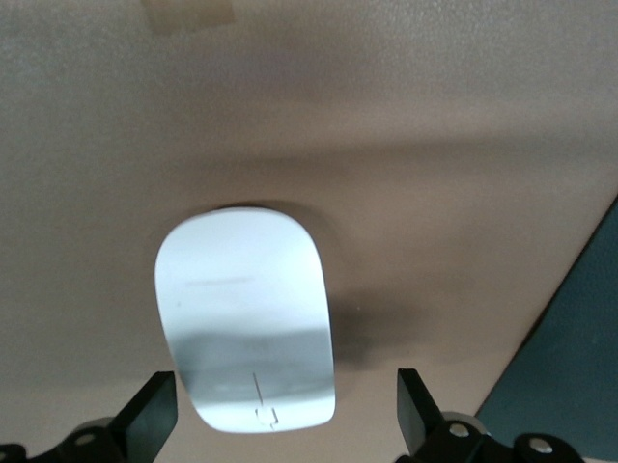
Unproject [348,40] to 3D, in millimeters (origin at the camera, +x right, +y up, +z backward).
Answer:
(10, 57, -108)

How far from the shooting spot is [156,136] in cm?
11.8

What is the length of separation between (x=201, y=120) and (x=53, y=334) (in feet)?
0.37

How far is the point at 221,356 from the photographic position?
0.14m

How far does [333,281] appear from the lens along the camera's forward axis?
0.15 meters

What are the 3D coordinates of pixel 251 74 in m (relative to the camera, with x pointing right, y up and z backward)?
(-0.018, 0.048, -0.111)

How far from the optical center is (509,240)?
14.2cm

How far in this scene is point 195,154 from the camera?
0.399 feet

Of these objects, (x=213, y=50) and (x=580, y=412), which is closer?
(x=213, y=50)

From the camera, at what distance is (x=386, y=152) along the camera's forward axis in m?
0.12

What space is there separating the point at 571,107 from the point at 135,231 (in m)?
0.15

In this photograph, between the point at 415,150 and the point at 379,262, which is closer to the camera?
the point at 415,150

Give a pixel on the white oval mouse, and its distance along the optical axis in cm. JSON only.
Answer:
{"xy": [248, 319], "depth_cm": 13.7}

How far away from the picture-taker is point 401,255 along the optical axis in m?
0.14

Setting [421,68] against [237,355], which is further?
[237,355]

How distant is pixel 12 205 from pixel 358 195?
11.9 centimetres

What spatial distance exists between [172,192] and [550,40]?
0.417 ft

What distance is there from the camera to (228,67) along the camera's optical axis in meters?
0.11
